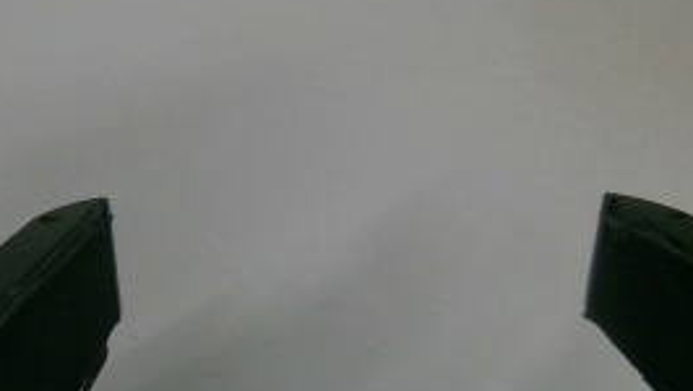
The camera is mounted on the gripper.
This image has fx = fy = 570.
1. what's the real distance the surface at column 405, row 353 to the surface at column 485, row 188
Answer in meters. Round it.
~0.06 m
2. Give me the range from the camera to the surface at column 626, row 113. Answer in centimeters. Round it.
~20 cm
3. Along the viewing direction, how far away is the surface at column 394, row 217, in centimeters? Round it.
~15 cm
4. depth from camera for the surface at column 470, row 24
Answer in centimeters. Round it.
~21 cm
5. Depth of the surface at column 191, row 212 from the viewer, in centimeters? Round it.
~14 cm
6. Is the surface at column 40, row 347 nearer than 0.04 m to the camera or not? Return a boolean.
false
